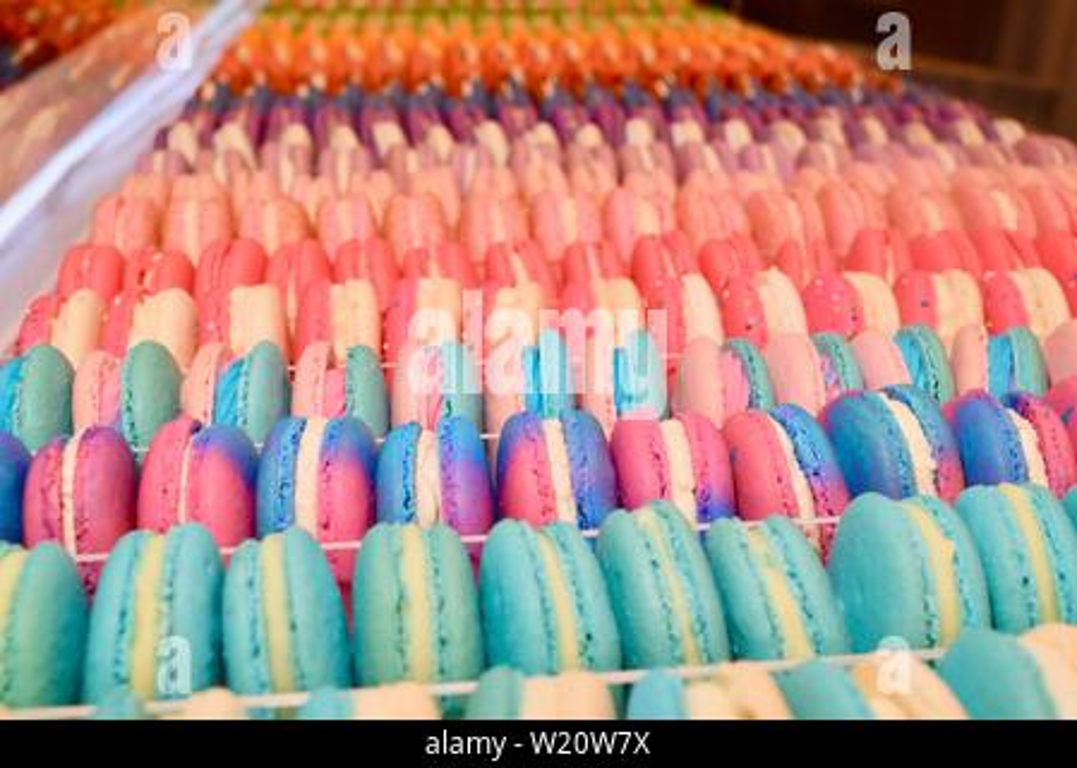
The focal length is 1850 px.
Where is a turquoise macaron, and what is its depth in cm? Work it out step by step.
Position in the image: (157, 618)
Edges: (133, 692), (188, 524)
Size in pixels = √((188 - 133)² + (692 - 524)²) = 177 px
Actual size ≈ 4.3 cm
Distance from the camera = focal length × actual size / size in pixels = 1850 × 4.3 / 177 = 44.9 cm
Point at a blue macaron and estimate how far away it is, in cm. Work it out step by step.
Position in the image: (905, 574)
Edges: (843, 519), (989, 625)
Size in pixels = √((989 - 843)² + (625 - 519)²) = 180 px
Actual size ≈ 4.5 cm
Distance from the camera = focal length × actual size / size in pixels = 1850 × 4.5 / 180 = 46.2 cm
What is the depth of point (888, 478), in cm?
52.7
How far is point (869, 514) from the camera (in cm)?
47.8
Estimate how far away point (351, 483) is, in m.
0.519
